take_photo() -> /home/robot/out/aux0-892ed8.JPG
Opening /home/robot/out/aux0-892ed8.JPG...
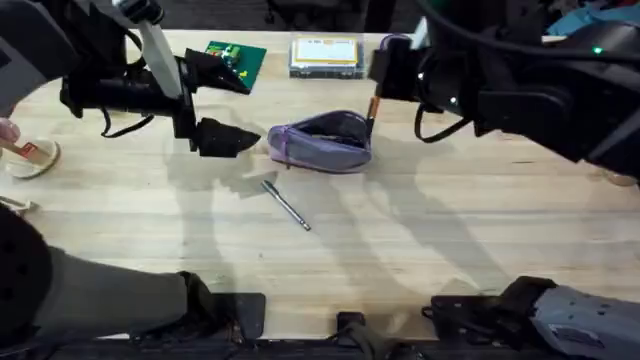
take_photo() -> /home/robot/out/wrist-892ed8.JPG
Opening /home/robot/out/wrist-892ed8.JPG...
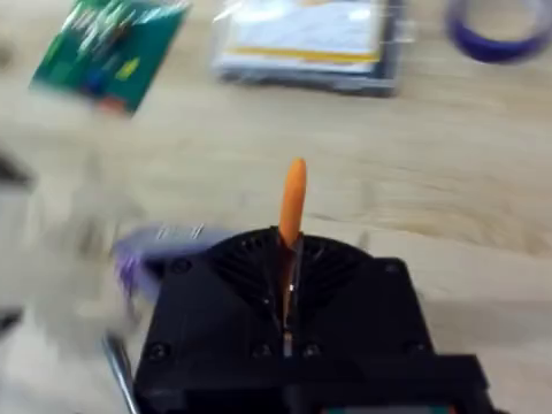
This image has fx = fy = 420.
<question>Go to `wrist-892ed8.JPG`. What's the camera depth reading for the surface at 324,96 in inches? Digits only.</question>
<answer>17.9</answer>
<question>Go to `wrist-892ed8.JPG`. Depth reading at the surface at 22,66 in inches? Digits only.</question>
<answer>22.1</answer>
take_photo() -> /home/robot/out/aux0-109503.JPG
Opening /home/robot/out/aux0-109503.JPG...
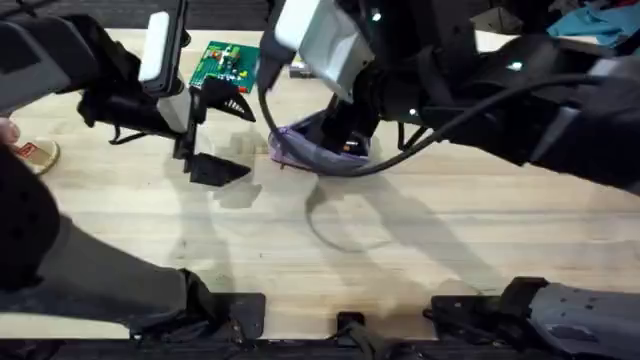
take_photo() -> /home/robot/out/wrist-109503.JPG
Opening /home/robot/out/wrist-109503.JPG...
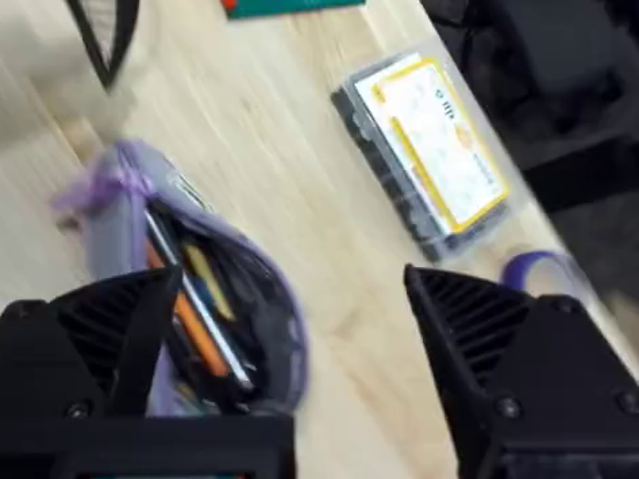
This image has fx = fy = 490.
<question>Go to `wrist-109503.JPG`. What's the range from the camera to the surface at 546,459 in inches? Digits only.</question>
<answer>4.1</answer>
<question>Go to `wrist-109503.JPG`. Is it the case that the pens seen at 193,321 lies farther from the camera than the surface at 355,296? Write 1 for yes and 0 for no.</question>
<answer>0</answer>
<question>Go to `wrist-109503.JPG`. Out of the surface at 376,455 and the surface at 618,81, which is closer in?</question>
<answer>surface at 376,455</answer>
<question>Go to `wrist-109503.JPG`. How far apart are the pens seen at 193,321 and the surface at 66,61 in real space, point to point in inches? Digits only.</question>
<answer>8.7</answer>
